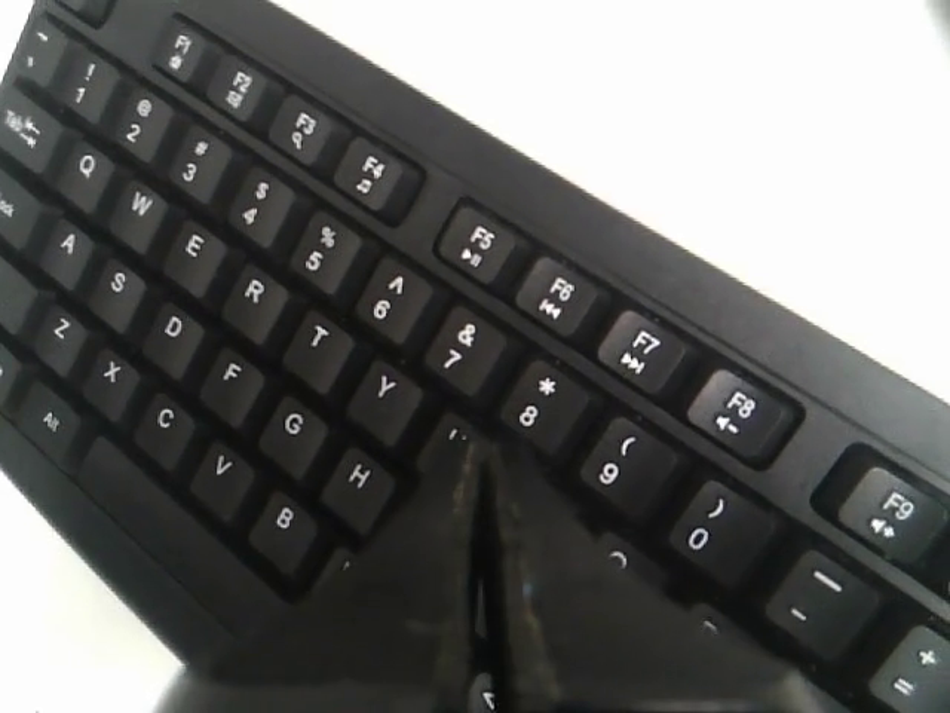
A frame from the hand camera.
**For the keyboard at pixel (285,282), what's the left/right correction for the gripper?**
4 cm left, roughly.

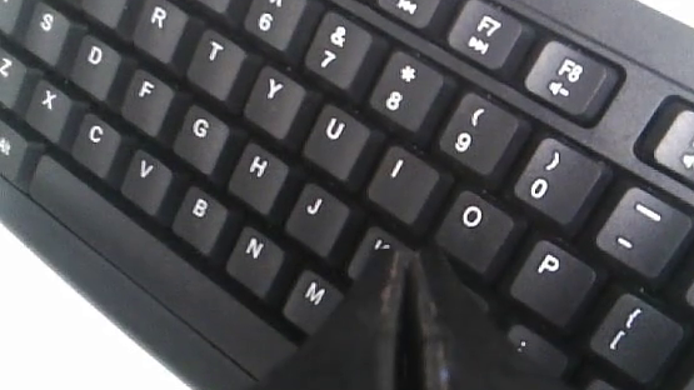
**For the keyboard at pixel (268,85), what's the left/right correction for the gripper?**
3 cm left, roughly.

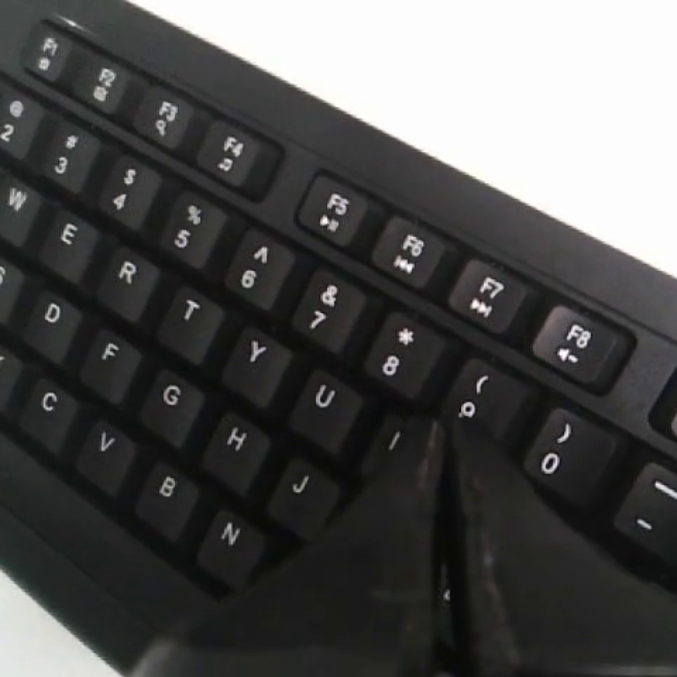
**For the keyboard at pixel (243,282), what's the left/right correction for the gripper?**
4 cm left, roughly.

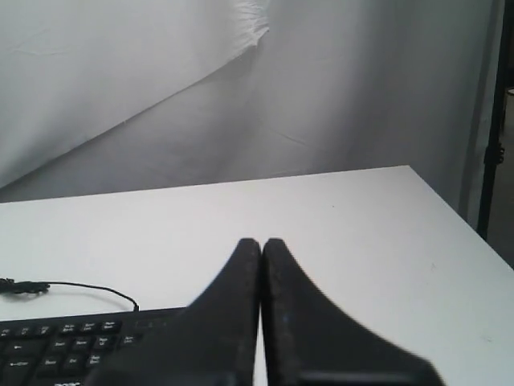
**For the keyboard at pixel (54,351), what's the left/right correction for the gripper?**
18 cm left, roughly.

